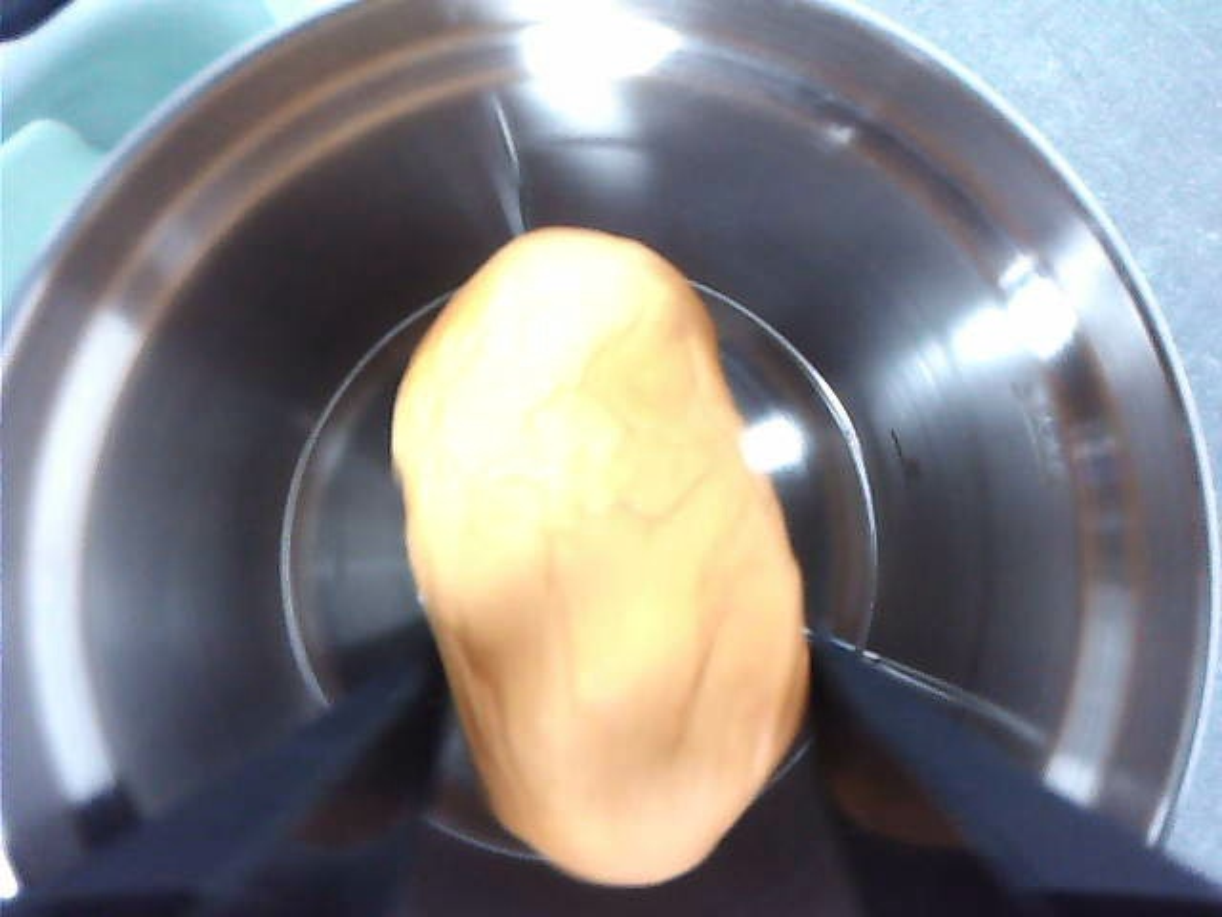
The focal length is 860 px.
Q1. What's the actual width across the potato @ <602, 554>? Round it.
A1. 4 cm

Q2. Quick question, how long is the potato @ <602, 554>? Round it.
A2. 7 cm

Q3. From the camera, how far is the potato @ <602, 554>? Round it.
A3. 9 cm

